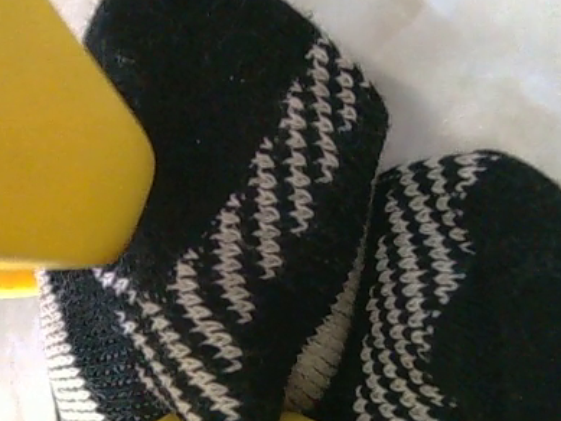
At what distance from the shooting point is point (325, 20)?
0.413ft

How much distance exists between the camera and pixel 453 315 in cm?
8.0

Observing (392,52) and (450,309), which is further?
(392,52)

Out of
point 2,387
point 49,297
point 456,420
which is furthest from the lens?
point 2,387

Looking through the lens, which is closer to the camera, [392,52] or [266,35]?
[266,35]

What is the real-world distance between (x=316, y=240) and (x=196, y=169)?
0.02 m

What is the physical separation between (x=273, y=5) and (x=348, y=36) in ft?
0.12

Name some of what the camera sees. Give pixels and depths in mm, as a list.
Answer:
- black striped sock (235, 173): 82 mm

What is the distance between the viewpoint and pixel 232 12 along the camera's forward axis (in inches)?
3.43

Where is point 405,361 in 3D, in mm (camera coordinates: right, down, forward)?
(18, 22, 82)

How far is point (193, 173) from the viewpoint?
8.2 cm

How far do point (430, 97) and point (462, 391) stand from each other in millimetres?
53

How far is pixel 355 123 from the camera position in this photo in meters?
0.09

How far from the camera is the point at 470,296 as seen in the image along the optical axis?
7.9cm

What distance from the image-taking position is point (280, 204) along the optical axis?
84 mm

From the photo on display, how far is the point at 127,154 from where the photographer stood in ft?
0.21

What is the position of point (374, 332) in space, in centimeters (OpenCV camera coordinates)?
(1.4, 1.9, 8.8)
